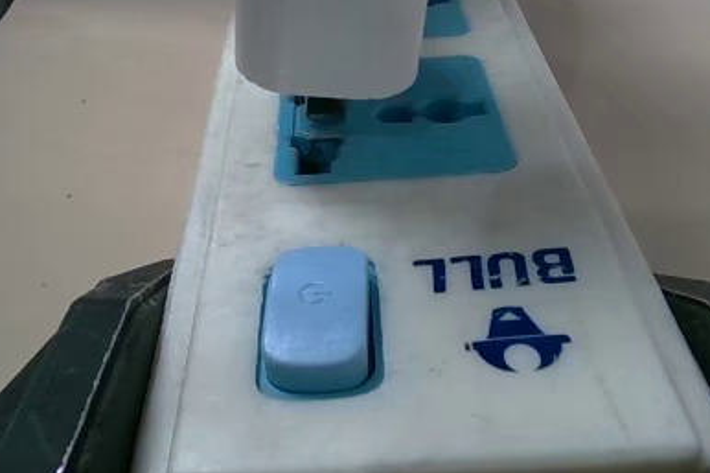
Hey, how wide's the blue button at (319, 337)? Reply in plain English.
roughly 10 millimetres

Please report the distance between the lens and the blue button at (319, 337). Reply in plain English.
Its depth is about 69 millimetres.

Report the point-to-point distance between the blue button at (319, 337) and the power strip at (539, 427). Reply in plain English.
They're about 21 millimetres apart.

